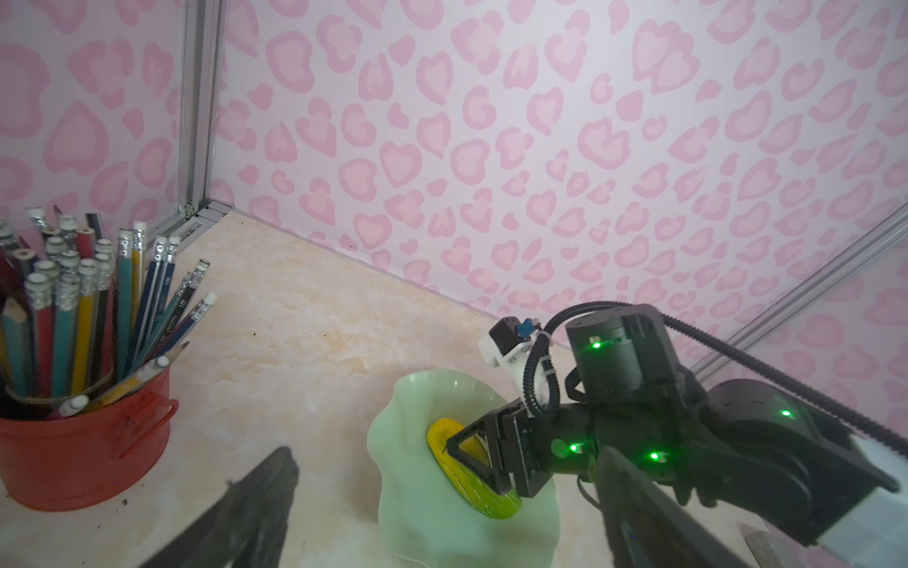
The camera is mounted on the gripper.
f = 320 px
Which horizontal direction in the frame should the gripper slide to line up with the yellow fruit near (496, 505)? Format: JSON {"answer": "right"}
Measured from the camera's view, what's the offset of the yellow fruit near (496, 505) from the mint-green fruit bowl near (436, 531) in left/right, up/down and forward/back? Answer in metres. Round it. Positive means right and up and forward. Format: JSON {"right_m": 0.06, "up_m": 0.01, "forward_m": 0.02}
